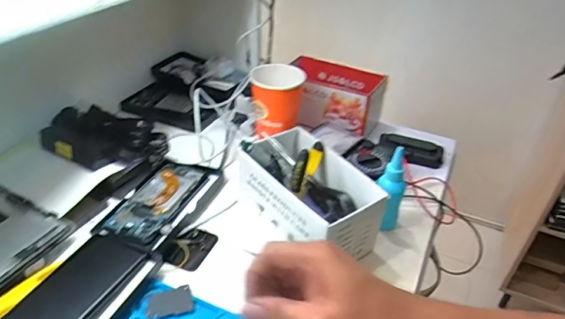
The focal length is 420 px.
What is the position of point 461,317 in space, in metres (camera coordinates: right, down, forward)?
(0.150, 0.133, 0.354)

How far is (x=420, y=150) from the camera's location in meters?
0.690

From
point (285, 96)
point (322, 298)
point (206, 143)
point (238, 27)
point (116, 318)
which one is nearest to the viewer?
point (322, 298)

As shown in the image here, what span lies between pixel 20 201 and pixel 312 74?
1.764 ft

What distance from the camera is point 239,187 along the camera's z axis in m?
0.605

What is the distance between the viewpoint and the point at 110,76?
783 millimetres

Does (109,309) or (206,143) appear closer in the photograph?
(109,309)

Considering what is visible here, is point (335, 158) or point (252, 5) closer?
point (335, 158)

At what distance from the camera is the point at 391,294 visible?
1.143 ft

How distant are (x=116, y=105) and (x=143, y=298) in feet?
1.476

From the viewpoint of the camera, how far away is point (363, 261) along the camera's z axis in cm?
53.2

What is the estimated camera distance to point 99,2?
1.570 feet

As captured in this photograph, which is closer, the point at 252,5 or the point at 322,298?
the point at 322,298

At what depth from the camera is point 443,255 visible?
4.927ft

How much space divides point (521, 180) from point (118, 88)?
1261mm

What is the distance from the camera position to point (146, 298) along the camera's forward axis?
461 millimetres

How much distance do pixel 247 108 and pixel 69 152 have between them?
0.310m

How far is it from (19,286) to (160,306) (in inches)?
6.35

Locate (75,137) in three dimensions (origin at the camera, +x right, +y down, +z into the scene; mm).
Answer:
(-305, -32, 616)

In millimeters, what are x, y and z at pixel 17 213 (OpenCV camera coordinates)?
(-336, 68, 530)

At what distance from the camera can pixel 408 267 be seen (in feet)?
1.694

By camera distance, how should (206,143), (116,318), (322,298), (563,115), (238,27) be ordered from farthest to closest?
1. (563,115)
2. (238,27)
3. (206,143)
4. (116,318)
5. (322,298)

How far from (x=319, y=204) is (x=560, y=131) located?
100.8cm
